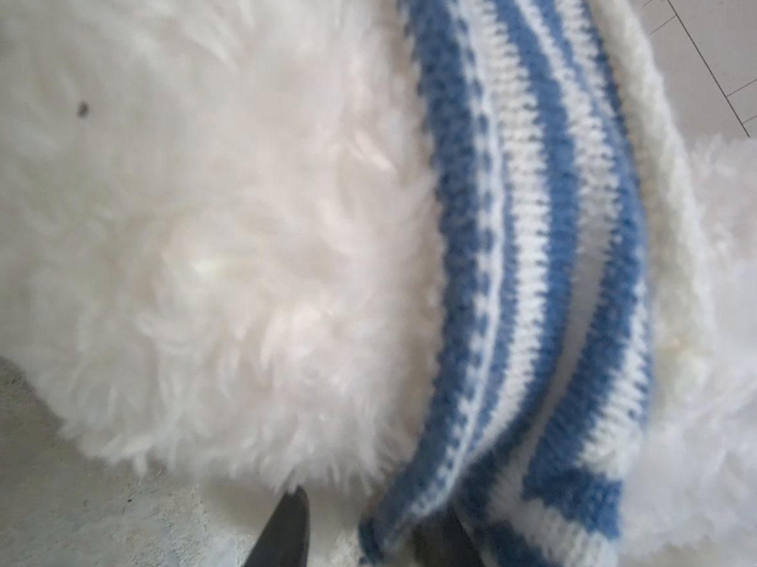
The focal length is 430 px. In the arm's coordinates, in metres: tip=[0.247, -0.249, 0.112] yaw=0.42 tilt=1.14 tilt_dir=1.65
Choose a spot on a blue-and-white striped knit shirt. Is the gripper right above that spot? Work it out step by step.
Blue-and-white striped knit shirt: at (557, 303)
Spot straight below the gripper: (188, 530)
Offset right in the picture: about -0.003 m
Offset up in the picture: about 0.022 m
Picture right, in the arm's axes = (cos(yaw), sin(yaw)) = (cos(0.42), sin(0.42)) = (0.913, 0.408)
Picture up, in the arm's axes = (-sin(yaw), cos(yaw)) = (-0.408, 0.913)
Move = offset right * picture right + offset up * picture up = -0.003 * (0.913, 0.408) + 0.022 * (-0.408, 0.913) = (-0.012, 0.019) m
Goal = tip + move = (0.247, -0.249) + (-0.012, 0.019) = (0.235, -0.230) m
Length of the move = sqrt((-0.012)^2 + 0.019^2) = 0.022 m
Lined up (within 0.02 m)? 0.022 >= 0.02, so no
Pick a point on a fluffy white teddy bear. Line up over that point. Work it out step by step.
Fluffy white teddy bear: at (137, 197)
Spot straight below the gripper: (188, 530)
Offset right in the picture: about -0.059 m
Offset up in the picture: about 0.029 m
Picture right, in the arm's axes = (cos(yaw), sin(yaw)) = (cos(0.42), sin(0.42)) = (0.913, 0.408)
Picture up, in the arm's axes = (-sin(yaw), cos(yaw)) = (-0.408, 0.913)
Move = offset right * picture right + offset up * picture up = -0.059 * (0.913, 0.408) + 0.029 * (-0.408, 0.913) = (-0.066, 0.002) m
Goal = tip + move = (0.247, -0.249) + (-0.066, 0.002) = (0.181, -0.247) m
Length of the move = sqrt((-0.066)^2 + 0.002^2) = 0.066 m
Lined up to begin with (within 0.02 m)? 0.066 >= 0.02, so no
